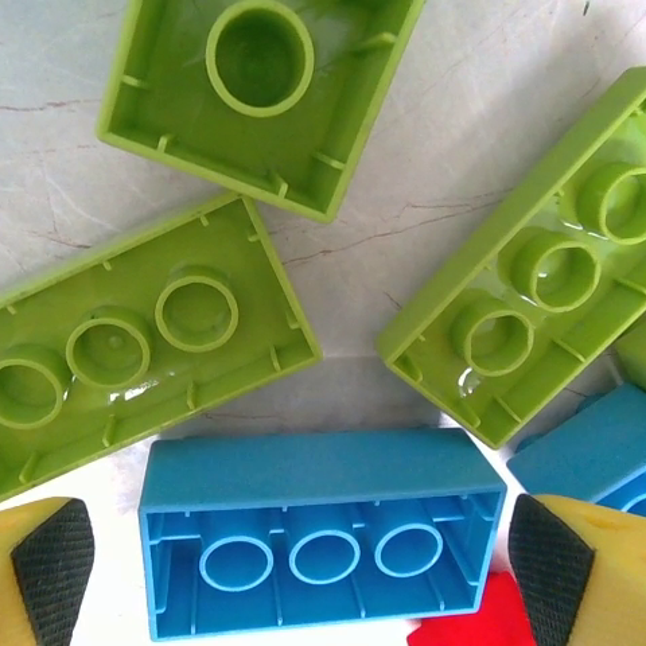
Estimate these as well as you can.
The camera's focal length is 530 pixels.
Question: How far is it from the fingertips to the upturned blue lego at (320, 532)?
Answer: Around 0.004 metres.

